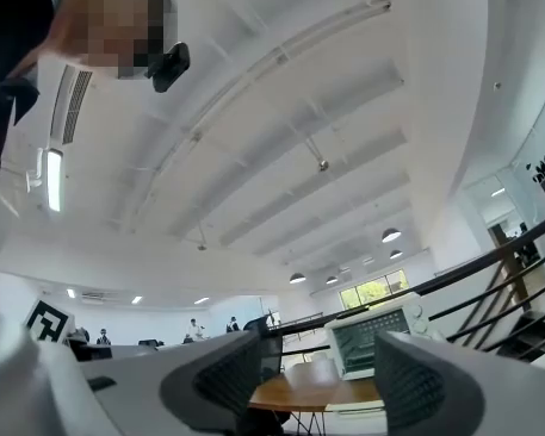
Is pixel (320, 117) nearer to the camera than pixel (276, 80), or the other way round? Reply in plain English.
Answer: That would be pixel (276, 80).
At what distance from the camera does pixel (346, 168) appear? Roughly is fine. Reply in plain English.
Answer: 3.6 m.
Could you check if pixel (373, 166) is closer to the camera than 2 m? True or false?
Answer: False
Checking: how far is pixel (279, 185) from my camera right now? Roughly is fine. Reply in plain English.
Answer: 4.0 m from the camera.
